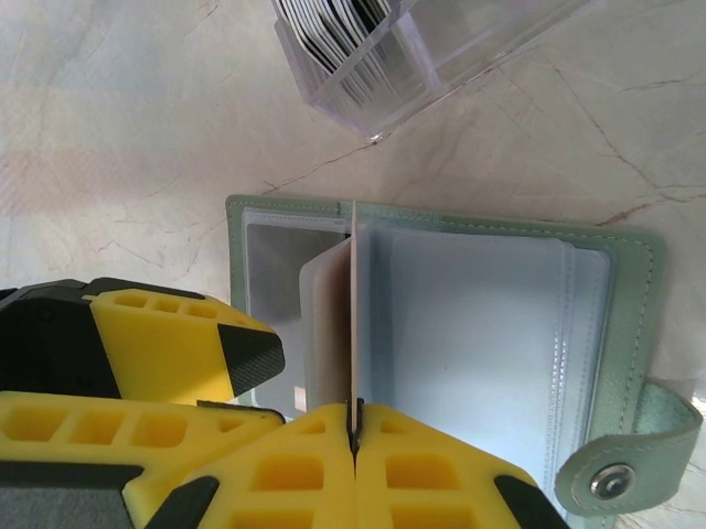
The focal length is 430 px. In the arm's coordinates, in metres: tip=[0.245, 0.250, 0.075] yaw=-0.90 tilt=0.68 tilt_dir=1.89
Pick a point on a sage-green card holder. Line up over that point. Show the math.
Sage-green card holder: at (509, 330)
Going straight down, the gripper lands at: (469, 335)
Offset right in the image ≈ 0.012 m
Offset up in the image ≈ 0.003 m
Image right, in the arm's axes = (cos(yaw), sin(yaw)) = (cos(-0.90), sin(-0.90)) = (0.622, -0.783)
Image up, in the arm's axes = (-sin(yaw), cos(yaw)) = (0.783, 0.622)
Move = offset right × image right + offset up × image up = 0.012 × (0.622, -0.783) + 0.003 × (0.783, 0.622) = (0.010, -0.008) m
Goal = tip + move = (0.245, 0.250) + (0.010, -0.008) = (0.255, 0.242) m
Distance to move = √(0.010² + (-0.008)²) = 0.013 m
Already lined up (within 0.02 m)? 0.013 < 0.02, so yes
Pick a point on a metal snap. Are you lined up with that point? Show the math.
Metal snap: at (613, 479)
Going straight down, the gripper lands at: (469, 335)
Offset right in the image ≈ 0.046 m
Offset up in the image ≈ -0.010 m
Image right, in the arm's axes = (cos(yaw), sin(yaw)) = (cos(-0.90), sin(-0.90)) = (0.622, -0.783)
Image up, in the arm's axes = (-sin(yaw), cos(yaw)) = (0.783, 0.622)
Move = offset right × image right + offset up × image up = 0.046 × (0.622, -0.783) + (-0.010) × (0.783, 0.622) = (0.021, -0.042) m
Goal = tip + move = (0.245, 0.250) + (0.021, -0.042) = (0.266, 0.208) m
Distance to move = √(0.021² + (-0.042)²) = 0.047 m
Lined up (within 0.02 m)? 0.047 ≥ 0.02, so no
